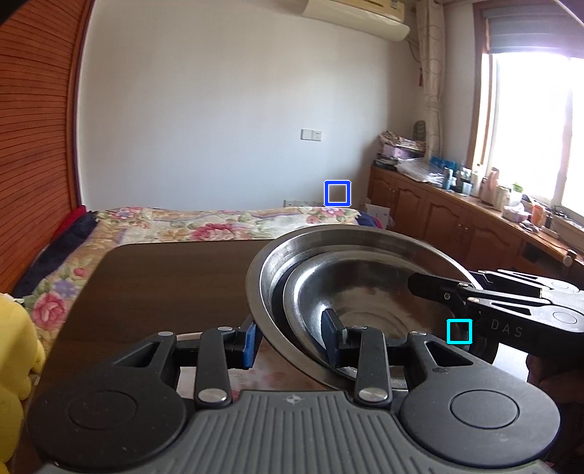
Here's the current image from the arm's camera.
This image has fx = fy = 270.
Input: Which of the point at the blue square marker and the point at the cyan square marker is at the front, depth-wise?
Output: the point at the cyan square marker
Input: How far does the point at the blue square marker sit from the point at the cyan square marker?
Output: 2251 mm
